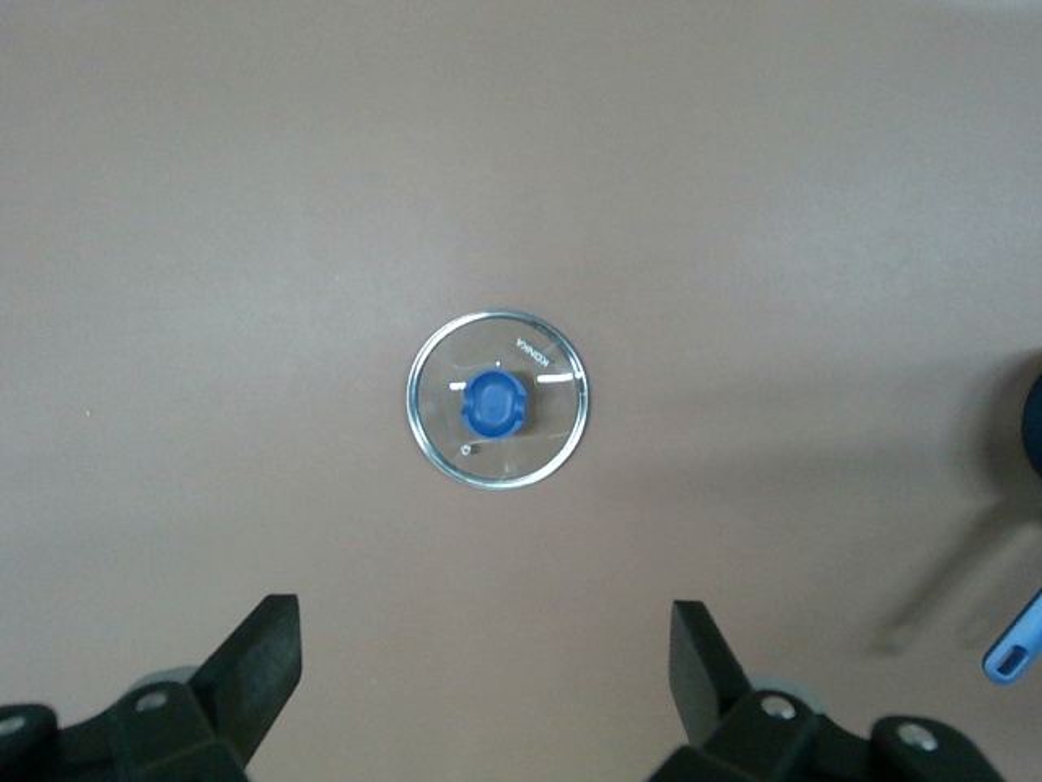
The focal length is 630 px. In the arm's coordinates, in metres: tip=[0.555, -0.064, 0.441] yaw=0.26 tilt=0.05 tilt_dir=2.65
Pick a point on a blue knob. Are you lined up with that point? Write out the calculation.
Blue knob: at (494, 395)
Where the gripper would land: (533, 437)
Offset right in the image ≈ -0.033 m
Offset up in the image ≈ 0.044 m
Image right, in the arm's axes = (cos(yaw), sin(yaw)) = (cos(0.26), sin(0.26)) = (0.966, 0.257)
Image up, in the arm's axes = (-sin(yaw), cos(yaw)) = (-0.257, 0.966)
Move = offset right × image right + offset up × image up = -0.033 × (0.966, 0.257) + 0.044 × (-0.257, 0.966) = (-0.043, 0.034) m
Target = tip + move = (0.555, -0.064) + (-0.043, 0.034) = (0.512, -0.030) m
Length of the move = √((-0.043)² + 0.034²) = 0.055 m
Lined up (within 0.02 m)? 0.055 ≥ 0.02, so no
